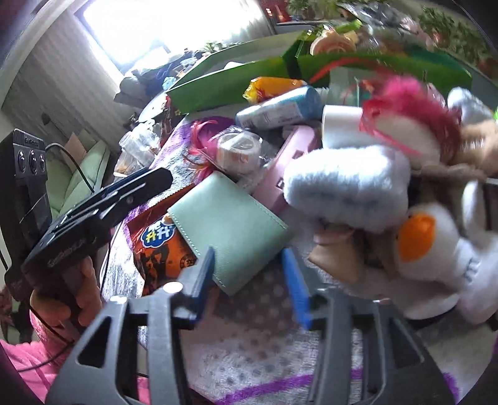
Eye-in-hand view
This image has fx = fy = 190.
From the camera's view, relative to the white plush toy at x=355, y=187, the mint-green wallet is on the left.
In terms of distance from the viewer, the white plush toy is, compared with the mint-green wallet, closer.
